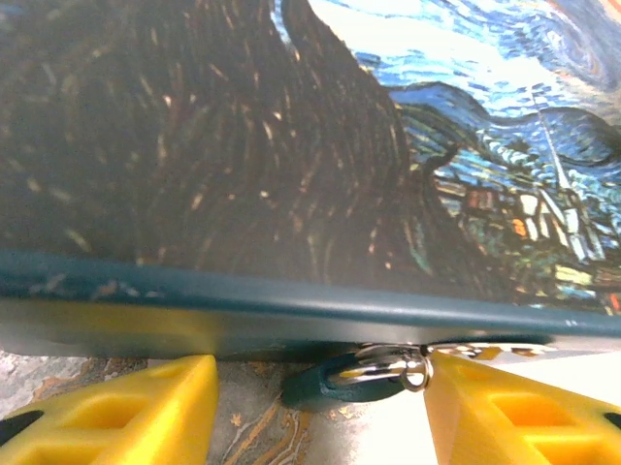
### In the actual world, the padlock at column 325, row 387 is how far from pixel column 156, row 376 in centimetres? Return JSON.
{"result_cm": 3.6}

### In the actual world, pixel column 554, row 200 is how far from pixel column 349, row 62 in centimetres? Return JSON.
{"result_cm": 4.0}

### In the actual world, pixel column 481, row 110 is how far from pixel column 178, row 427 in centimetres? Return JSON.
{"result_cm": 7.8}

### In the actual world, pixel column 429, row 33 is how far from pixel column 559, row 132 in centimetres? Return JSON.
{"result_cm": 3.1}

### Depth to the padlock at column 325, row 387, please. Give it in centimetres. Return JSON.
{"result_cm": 8.5}

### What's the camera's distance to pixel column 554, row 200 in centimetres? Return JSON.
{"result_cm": 6.2}

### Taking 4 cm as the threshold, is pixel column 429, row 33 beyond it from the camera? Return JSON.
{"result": true}

